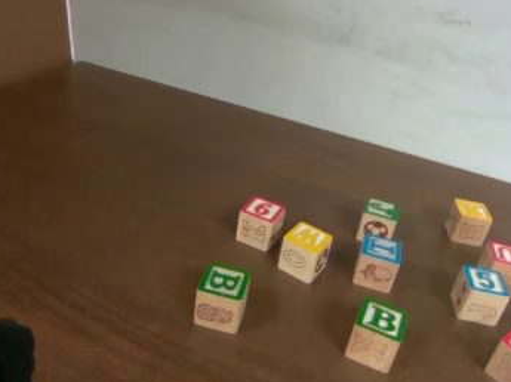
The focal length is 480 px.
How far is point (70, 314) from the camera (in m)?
0.31
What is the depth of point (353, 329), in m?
0.31
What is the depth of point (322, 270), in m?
0.39
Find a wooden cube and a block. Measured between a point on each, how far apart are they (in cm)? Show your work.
Wooden cube: pixel (221, 289), depth ≈ 31.0 cm
Block: pixel (376, 336), depth ≈ 29.9 cm
Offset across the image ≈ 10.1 cm
Depth offset = 31.0 − 29.9 = 1.1 cm
Total distance = √(offset across the image² + depth offset²) = √(10.1² + 1.1²) = 10.2 cm
